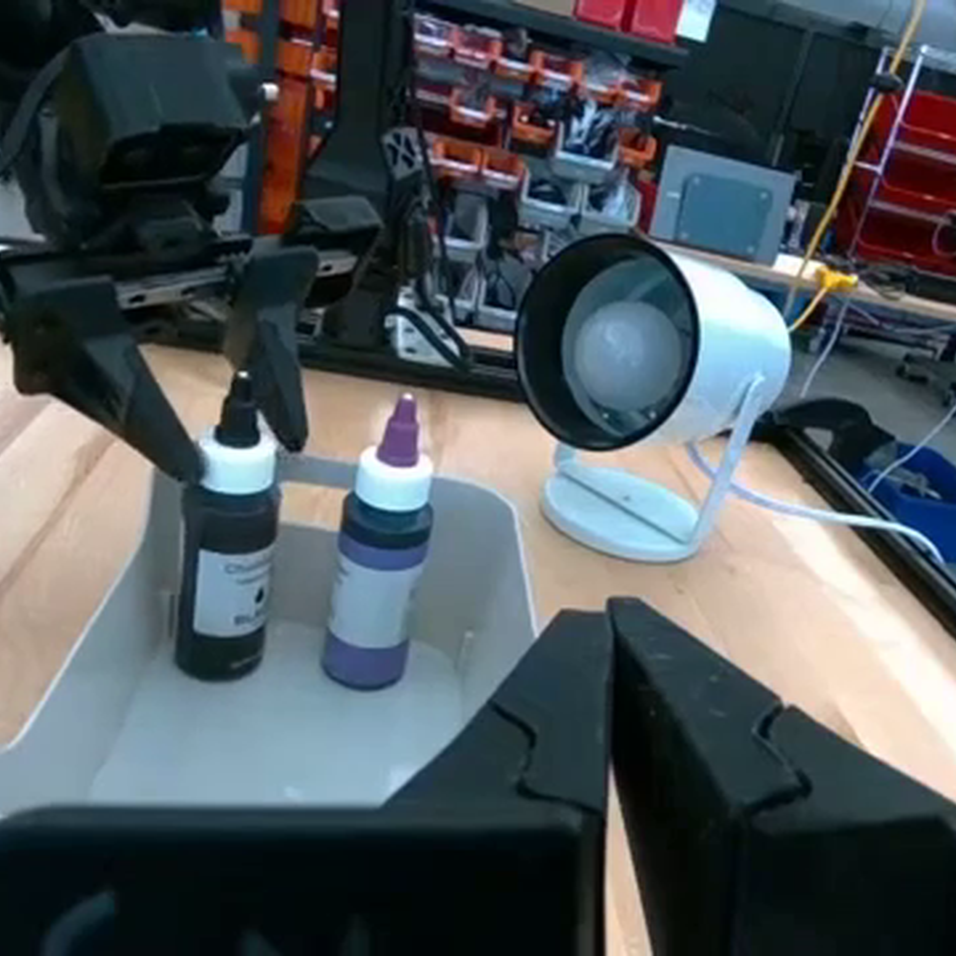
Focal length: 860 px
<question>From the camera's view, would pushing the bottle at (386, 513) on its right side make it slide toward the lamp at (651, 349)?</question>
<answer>No</answer>
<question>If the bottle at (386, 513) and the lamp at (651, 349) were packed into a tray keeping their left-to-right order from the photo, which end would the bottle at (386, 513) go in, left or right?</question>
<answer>Left</answer>
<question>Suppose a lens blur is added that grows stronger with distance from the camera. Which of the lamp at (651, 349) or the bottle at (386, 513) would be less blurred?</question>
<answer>The bottle</answer>
